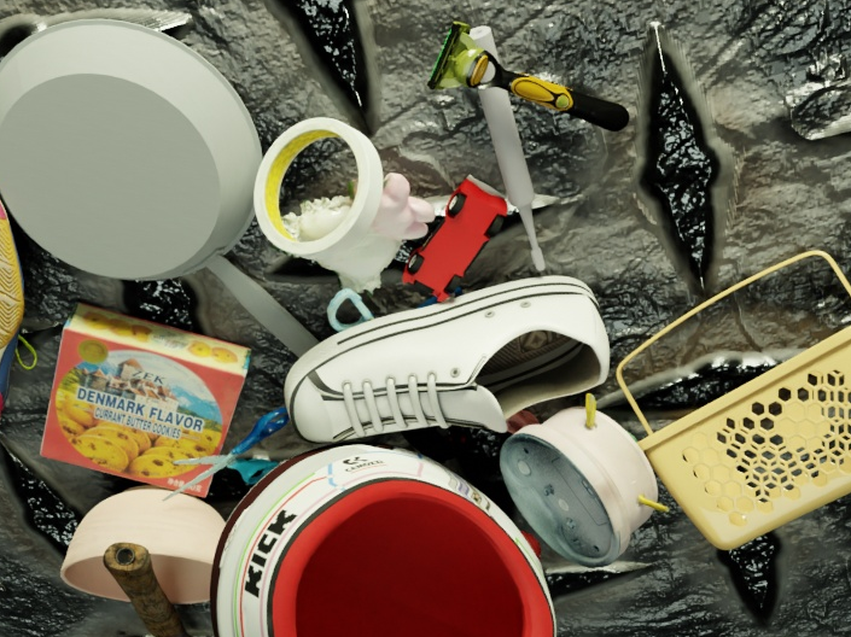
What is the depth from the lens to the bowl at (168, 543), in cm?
95.4
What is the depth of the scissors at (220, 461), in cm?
90.3
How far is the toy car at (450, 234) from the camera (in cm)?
79.4
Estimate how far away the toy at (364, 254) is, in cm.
78.3
